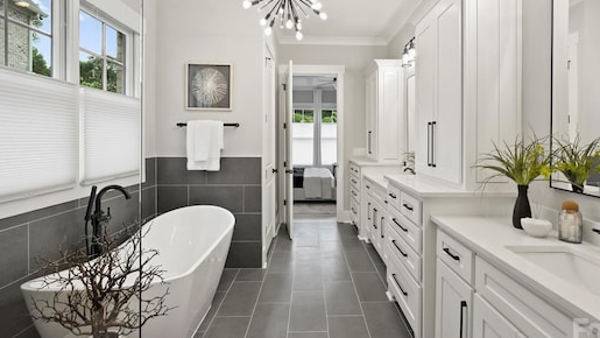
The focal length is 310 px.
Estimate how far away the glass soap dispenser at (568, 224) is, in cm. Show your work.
Edge pixels: (571, 200), (569, 242)
Real span ~ 19.4 cm
Span in the image = sqrt((571 - 569)**2 + (242 - 200)**2) = 42 px
Depth = focal length * real span / span in the image = 310 * 19.4 / 42 = 143.2 cm
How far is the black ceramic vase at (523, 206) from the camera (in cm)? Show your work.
Edge pixels: (525, 184), (520, 229)
Real span ~ 23.4 cm
Span in the image = sqrt((525 - 520)**2 + (229 - 184)**2) = 45 px
Depth = focal length * real span / span in the image = 310 * 23.4 / 45 = 161.2 cm
